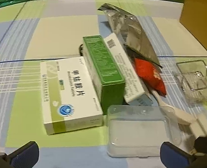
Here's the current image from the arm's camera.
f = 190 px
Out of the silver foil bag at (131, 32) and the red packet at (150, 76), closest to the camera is the red packet.
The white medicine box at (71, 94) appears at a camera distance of twenty-four centimetres.
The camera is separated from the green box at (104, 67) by twenty-three centimetres.
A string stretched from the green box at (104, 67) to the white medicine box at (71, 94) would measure five centimetres.
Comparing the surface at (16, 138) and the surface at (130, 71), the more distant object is the surface at (130, 71).
